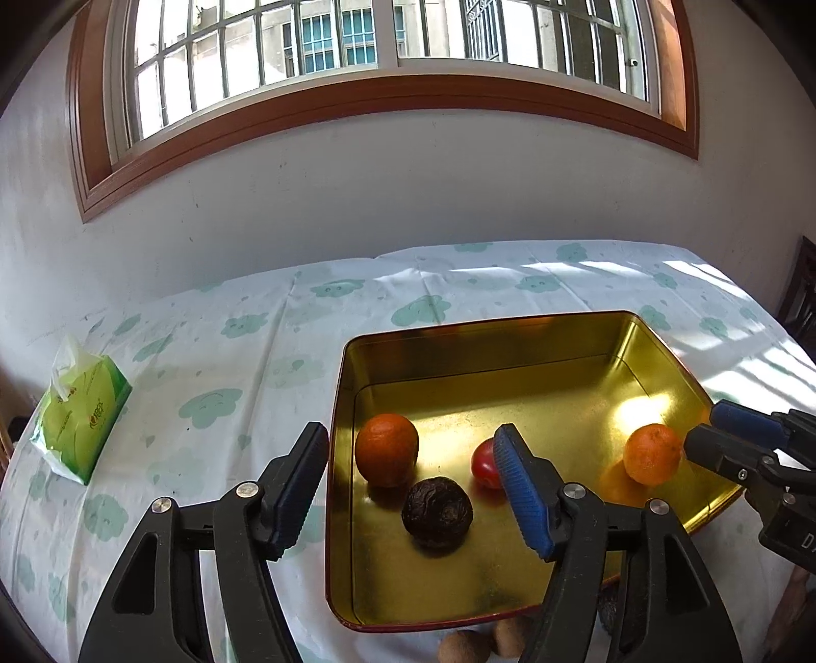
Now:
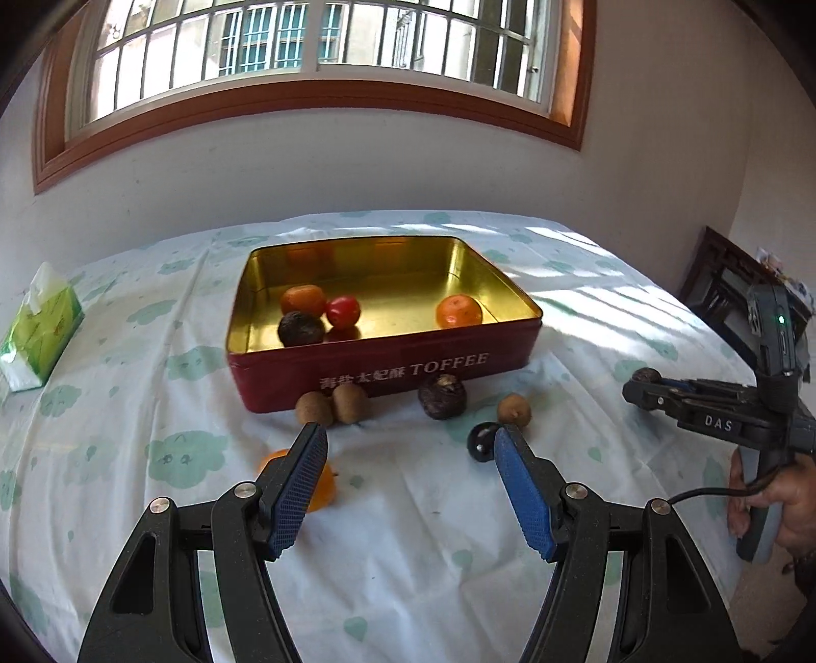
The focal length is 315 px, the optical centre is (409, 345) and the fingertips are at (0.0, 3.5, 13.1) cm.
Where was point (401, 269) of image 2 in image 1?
[556, 355]
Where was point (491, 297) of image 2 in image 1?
[675, 403]
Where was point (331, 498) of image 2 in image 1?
out of view
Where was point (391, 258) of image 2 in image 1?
[542, 343]
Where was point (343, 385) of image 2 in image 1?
[508, 624]
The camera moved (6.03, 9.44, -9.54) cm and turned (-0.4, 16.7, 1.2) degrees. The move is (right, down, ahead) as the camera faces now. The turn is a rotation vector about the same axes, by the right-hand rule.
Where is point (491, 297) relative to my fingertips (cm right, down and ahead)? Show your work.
Same point in image 1: (675, 403)
Lens distortion: too large to triangulate
Estimated depth ≈ 30.8 cm
Right of the camera ≈ 8.3 cm
Down from the camera ≈ -4.9 cm
From the fingertips = (right, down, depth) − fingertips = (8.3, -4.9, 30.8) − (0.0, 3.5, 13.1) = (8.3, -8.4, 17.7) cm
Between the fingers? no
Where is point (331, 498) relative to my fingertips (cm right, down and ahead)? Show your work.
Same point in image 1: out of view, so can't triangulate
Estimated depth ≈ 14.2 cm
Right of the camera ≈ -4.0 cm
Down from the camera ≈ 7.7 cm
From the fingertips = (right, down, depth) − fingertips = (-4.0, 7.7, 14.2) − (0.0, 3.5, 13.1) = (-4.0, 4.2, 1.1) cm
Between the fingers? no
